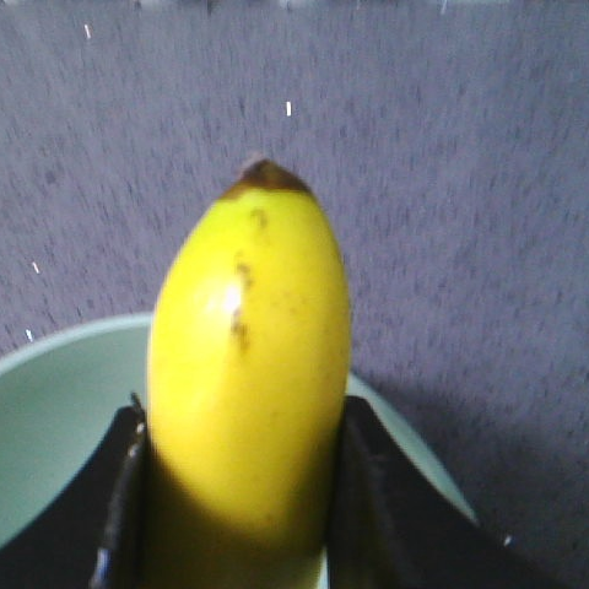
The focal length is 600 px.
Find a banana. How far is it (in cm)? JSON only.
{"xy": [250, 336], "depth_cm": 8.9}
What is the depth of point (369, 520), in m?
0.077
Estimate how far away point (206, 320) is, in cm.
9.3
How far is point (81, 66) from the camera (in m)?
0.464
